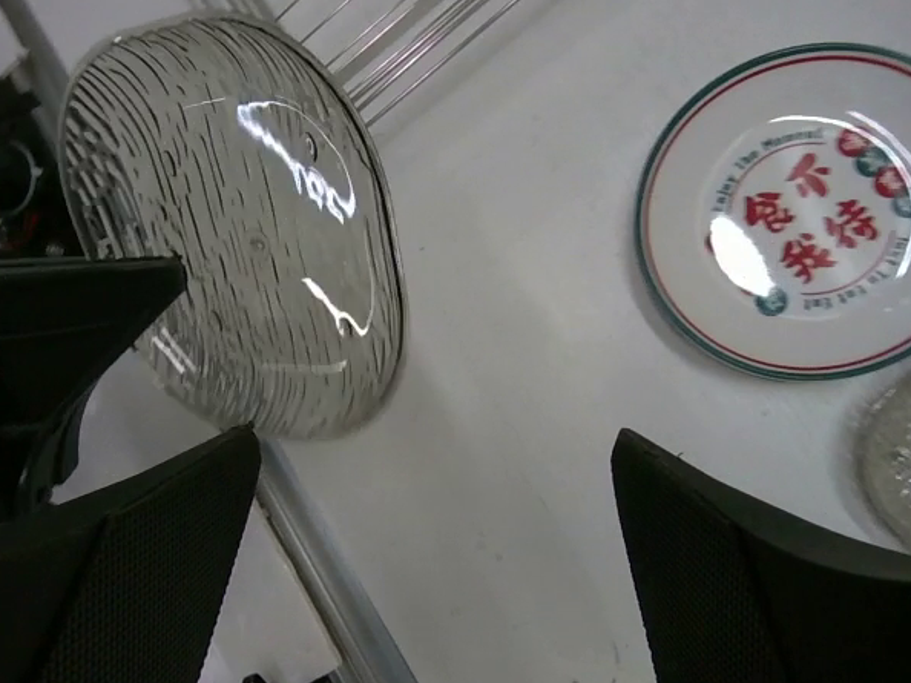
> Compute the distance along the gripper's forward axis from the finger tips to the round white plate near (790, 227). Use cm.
22.6 centimetres
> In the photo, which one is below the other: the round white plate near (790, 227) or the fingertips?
the fingertips
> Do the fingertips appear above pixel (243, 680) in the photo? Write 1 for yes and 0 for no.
1
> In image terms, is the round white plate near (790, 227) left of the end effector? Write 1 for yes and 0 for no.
0
